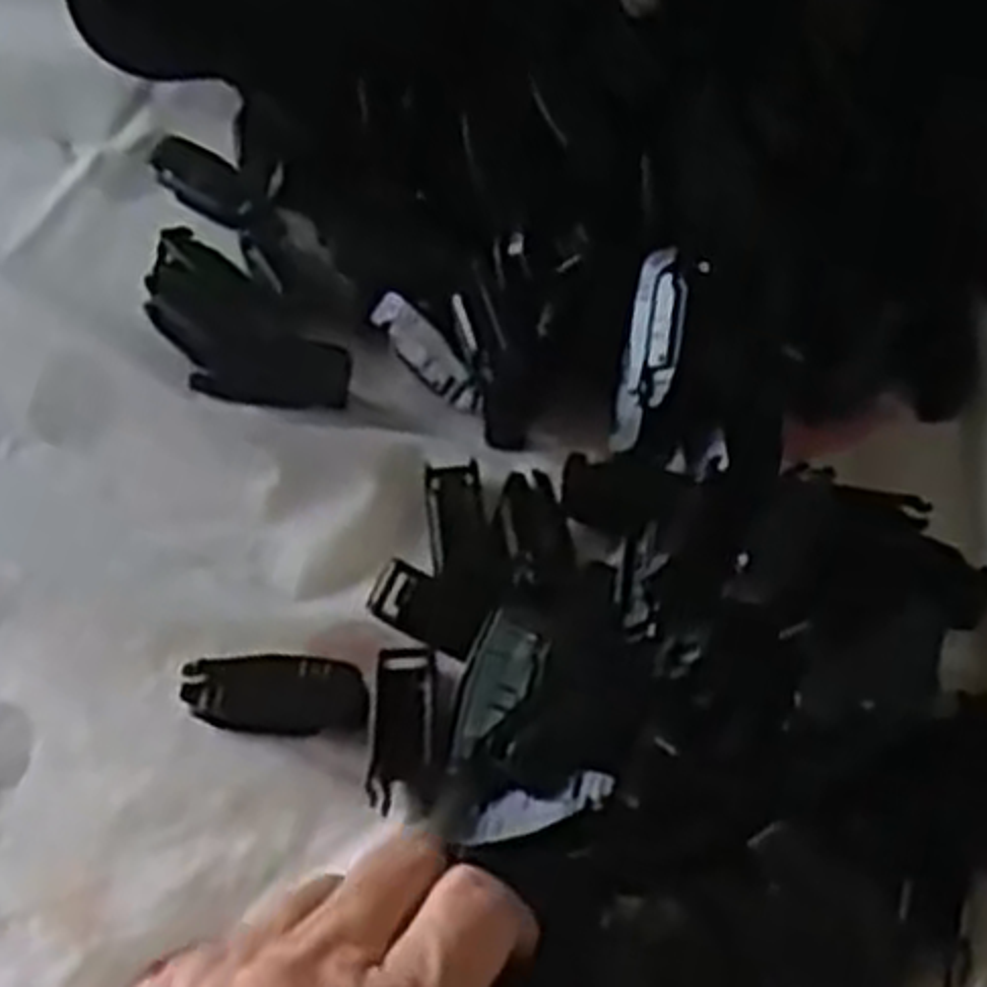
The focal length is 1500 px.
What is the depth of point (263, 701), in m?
0.41
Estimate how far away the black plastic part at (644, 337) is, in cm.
44.6
